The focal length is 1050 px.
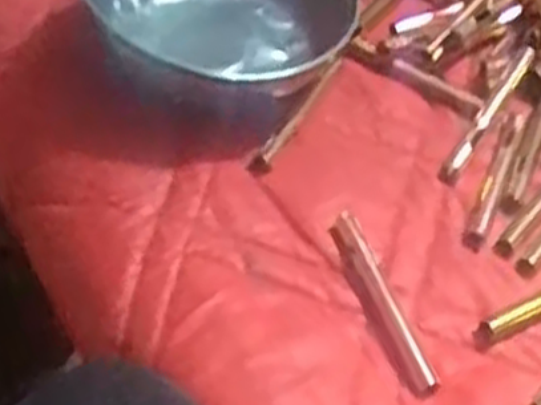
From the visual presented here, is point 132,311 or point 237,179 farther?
point 237,179

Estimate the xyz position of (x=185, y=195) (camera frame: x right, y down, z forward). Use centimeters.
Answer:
(-3.9, -0.3, 48.0)

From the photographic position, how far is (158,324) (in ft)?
1.43

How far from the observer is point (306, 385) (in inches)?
16.60

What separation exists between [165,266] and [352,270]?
82 millimetres

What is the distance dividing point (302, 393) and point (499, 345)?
90 millimetres

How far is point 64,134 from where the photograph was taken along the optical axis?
535 millimetres

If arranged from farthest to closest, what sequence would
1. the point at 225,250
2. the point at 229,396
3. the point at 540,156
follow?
1. the point at 540,156
2. the point at 225,250
3. the point at 229,396

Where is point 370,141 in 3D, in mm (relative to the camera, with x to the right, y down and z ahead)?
(49, -30, 513)

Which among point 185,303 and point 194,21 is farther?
point 194,21

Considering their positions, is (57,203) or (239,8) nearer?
(57,203)

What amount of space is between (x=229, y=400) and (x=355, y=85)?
0.643ft

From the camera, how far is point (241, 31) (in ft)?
1.78

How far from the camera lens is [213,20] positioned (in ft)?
1.81

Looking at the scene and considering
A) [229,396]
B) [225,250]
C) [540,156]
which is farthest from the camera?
[540,156]

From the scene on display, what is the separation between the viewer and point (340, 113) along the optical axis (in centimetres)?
52.0

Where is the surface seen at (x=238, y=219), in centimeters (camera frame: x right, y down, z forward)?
(-1.4, 0.8, 47.3)

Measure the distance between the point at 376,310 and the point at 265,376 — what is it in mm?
62

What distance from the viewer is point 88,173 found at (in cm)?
49.3

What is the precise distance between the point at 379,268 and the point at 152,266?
10.0 centimetres

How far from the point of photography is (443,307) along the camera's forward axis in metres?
0.46

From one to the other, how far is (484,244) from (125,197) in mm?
166

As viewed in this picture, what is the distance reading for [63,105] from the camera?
54.5cm
